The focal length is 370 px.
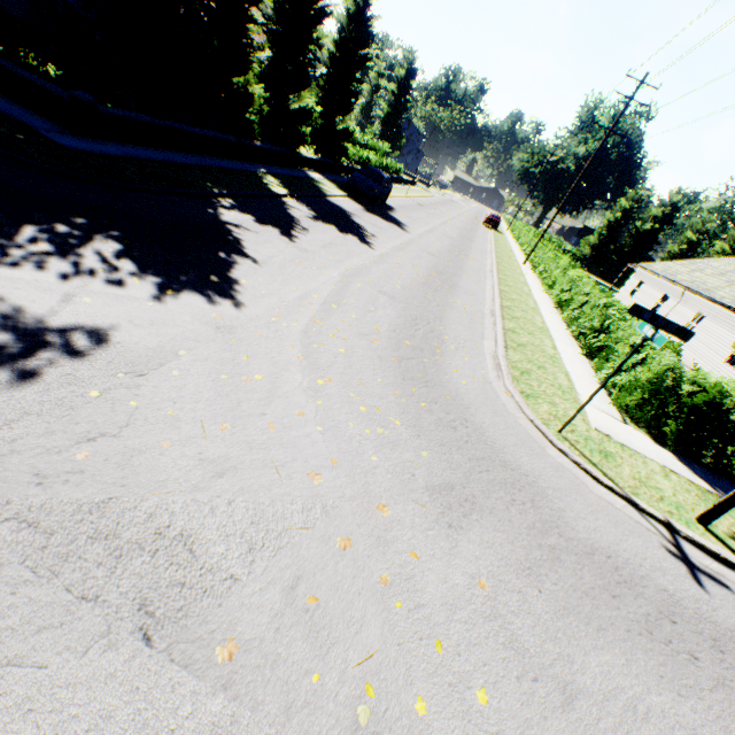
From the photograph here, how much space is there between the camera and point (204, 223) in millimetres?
8289

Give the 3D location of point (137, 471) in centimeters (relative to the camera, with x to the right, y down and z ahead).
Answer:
(-194, 88, 310)

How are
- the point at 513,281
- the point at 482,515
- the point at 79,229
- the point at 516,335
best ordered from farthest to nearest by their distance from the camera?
the point at 513,281, the point at 516,335, the point at 79,229, the point at 482,515

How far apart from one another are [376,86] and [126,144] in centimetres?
8068

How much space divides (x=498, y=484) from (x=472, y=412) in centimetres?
151

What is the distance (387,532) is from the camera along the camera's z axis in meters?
3.60

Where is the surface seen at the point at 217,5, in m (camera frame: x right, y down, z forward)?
(-5.39, -13.03, 13.21)

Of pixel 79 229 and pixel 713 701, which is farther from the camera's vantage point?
pixel 79 229

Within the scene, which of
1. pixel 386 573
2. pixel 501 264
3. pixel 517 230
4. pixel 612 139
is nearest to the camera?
pixel 386 573

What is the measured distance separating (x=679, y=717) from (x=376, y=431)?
382 cm

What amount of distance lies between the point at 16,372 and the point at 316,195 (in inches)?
590

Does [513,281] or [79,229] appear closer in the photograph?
[79,229]

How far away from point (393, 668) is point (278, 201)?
1341 cm

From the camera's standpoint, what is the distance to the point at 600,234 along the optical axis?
52562mm

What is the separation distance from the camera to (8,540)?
2393 millimetres

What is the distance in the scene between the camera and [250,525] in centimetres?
311

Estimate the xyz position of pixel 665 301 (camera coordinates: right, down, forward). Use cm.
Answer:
(2131, -472, 2628)

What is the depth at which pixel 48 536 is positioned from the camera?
8.18 ft

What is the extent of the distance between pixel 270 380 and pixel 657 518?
628 centimetres

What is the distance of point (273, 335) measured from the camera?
18.5 ft

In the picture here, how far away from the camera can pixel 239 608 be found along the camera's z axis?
2598 millimetres

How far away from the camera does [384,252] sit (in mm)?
13078

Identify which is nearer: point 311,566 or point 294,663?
point 294,663
